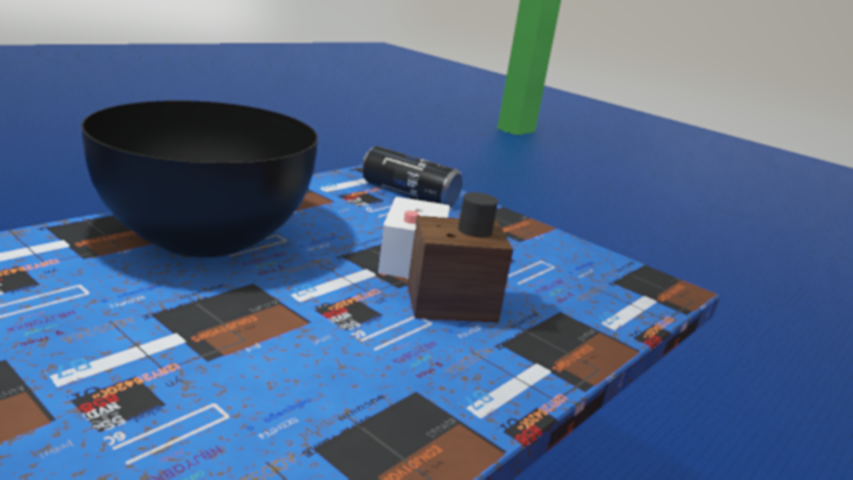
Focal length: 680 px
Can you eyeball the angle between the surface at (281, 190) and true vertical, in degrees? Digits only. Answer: 7
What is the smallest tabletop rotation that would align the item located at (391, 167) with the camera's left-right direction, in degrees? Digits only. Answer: 30
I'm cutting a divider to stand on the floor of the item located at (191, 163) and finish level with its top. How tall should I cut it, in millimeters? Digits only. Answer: 118
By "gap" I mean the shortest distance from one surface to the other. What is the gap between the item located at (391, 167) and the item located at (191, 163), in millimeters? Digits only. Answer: 167
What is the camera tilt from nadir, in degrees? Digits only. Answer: 67
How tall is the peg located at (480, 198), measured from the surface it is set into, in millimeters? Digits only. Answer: 32
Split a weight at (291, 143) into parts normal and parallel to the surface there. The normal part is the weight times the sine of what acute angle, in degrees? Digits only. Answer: 6
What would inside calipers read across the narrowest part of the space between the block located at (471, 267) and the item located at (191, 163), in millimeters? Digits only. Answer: 117
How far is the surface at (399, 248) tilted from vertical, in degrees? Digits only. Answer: 0
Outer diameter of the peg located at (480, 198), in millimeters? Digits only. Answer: 33
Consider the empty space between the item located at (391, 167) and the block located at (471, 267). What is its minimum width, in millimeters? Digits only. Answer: 211
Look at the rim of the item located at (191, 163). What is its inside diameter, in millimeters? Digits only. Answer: 219
